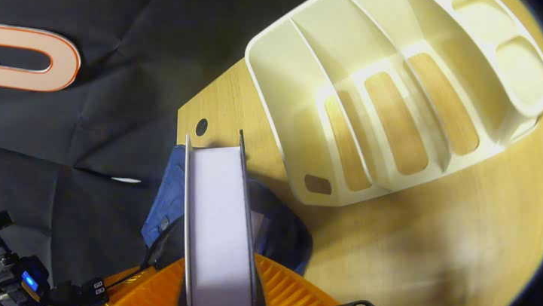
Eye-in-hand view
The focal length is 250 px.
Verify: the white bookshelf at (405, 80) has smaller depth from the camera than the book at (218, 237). no
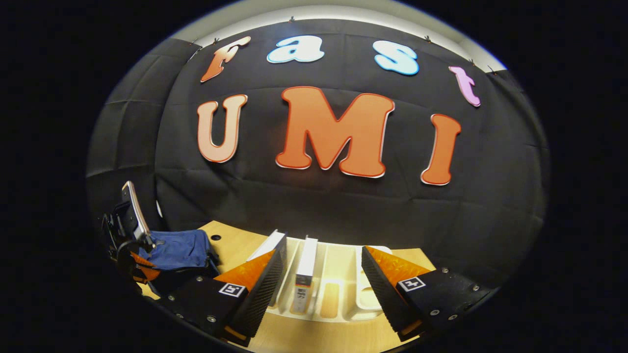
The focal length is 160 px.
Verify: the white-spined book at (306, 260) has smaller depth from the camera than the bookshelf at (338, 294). yes
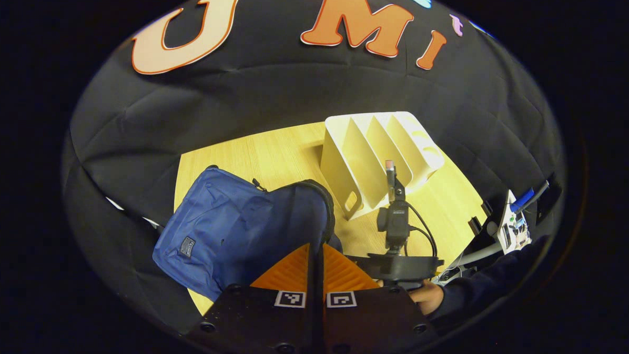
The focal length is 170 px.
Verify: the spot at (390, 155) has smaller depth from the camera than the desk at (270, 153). yes
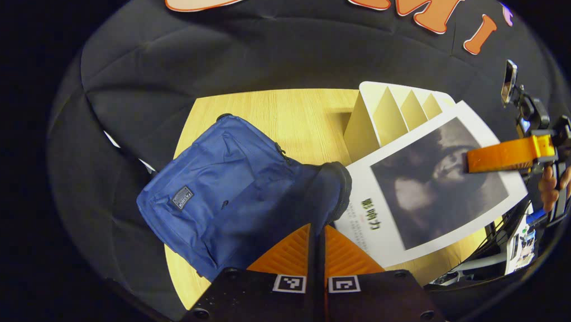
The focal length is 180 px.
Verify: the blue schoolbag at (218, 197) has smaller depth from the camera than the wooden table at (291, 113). yes
